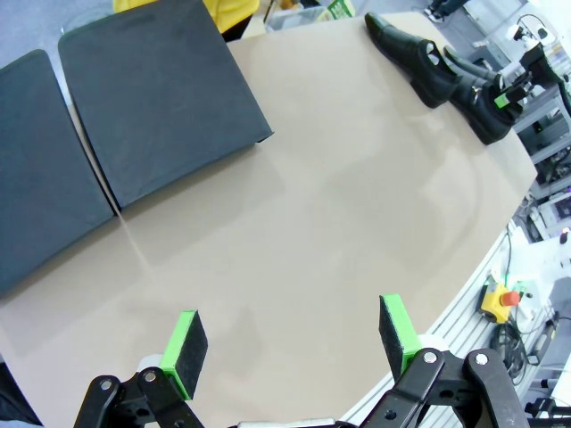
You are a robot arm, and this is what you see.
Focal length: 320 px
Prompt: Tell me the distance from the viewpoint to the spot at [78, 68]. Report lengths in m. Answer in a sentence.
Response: The camera sees the spot at [78, 68] at a depth of 0.305 metres.

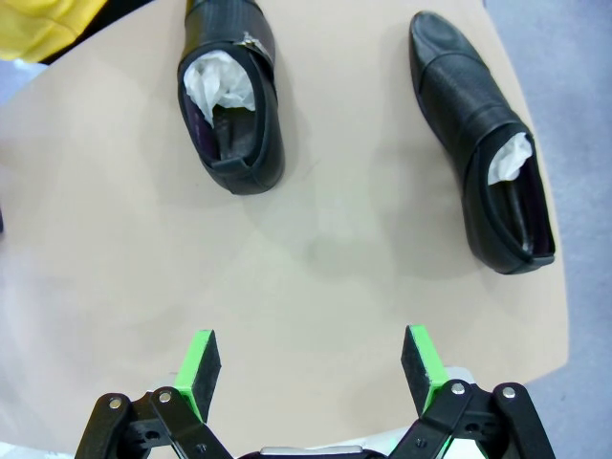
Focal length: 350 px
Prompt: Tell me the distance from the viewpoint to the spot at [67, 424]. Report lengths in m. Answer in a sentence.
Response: The camera sees the spot at [67, 424] at a depth of 0.410 metres.

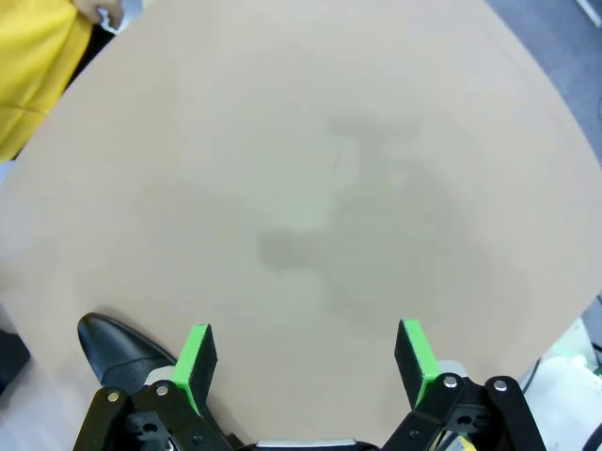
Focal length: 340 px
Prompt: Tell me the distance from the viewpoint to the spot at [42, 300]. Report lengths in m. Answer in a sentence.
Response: The camera sees the spot at [42, 300] at a depth of 0.335 metres.

